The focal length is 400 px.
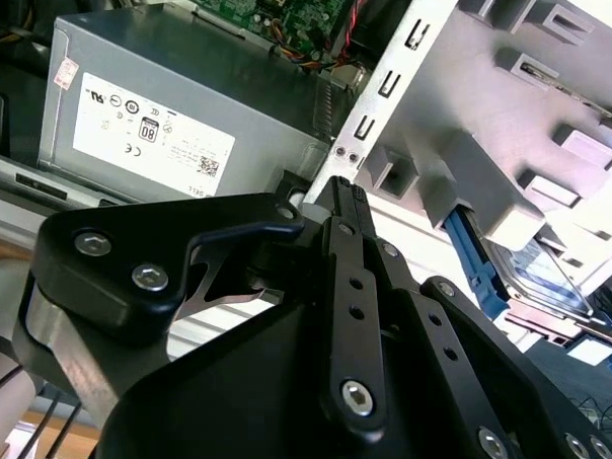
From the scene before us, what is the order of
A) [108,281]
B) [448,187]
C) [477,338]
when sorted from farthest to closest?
1. [448,187]
2. [477,338]
3. [108,281]

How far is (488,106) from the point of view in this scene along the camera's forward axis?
33.7 centimetres

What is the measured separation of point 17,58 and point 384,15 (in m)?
0.315

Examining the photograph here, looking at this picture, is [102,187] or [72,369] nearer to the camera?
[72,369]

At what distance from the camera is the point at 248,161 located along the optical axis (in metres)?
0.211

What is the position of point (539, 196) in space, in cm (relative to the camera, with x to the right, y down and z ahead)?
(22.0, -3.1, 37.0)

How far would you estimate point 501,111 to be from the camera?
1.110ft

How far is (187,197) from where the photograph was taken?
8.86 inches

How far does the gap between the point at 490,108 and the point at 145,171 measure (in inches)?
11.12

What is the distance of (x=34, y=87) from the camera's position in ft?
1.055

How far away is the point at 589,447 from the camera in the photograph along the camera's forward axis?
0.077 metres

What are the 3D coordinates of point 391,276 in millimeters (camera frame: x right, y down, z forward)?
(24, 13, 111)

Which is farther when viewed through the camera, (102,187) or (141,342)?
(102,187)

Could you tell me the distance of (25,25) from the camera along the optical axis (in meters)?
0.310

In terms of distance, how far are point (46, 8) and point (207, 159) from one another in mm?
223

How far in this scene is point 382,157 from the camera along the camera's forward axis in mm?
345

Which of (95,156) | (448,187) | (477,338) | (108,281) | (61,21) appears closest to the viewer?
(108,281)

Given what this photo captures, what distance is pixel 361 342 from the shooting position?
76 mm

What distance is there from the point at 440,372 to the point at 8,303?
491 mm

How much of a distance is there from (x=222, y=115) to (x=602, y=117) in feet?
1.076

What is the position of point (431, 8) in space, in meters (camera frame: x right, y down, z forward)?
(0.050, -0.087, 0.156)

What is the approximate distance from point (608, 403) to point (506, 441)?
7.554 ft

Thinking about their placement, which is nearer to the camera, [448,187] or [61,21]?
[61,21]
